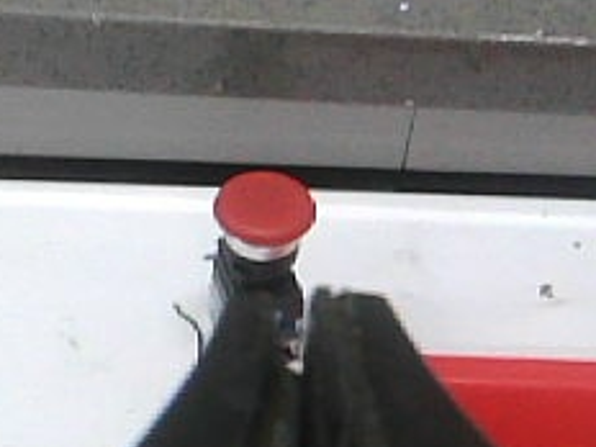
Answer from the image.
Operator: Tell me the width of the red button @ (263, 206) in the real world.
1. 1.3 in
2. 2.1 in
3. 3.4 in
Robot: 1. 1.3 in
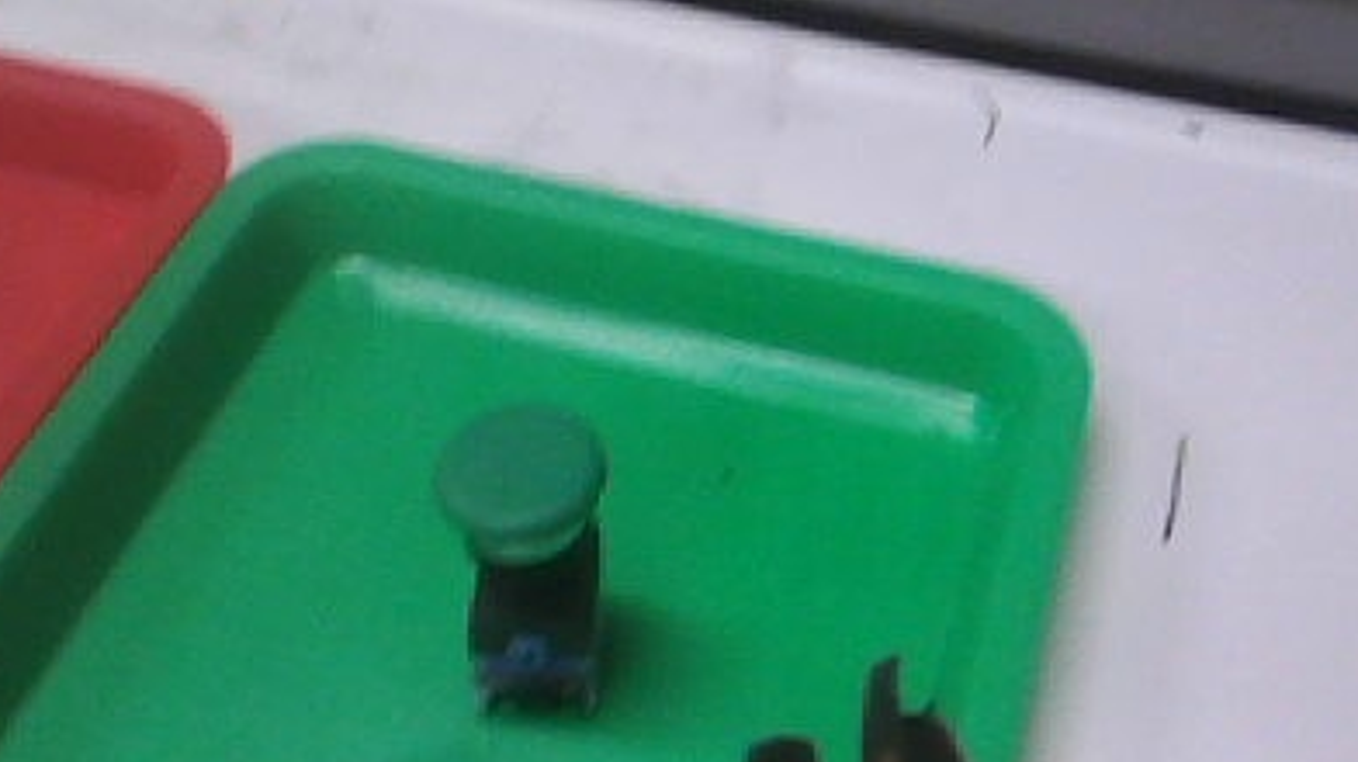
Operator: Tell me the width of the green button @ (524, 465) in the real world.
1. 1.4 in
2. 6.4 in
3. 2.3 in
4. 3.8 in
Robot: 1. 1.4 in
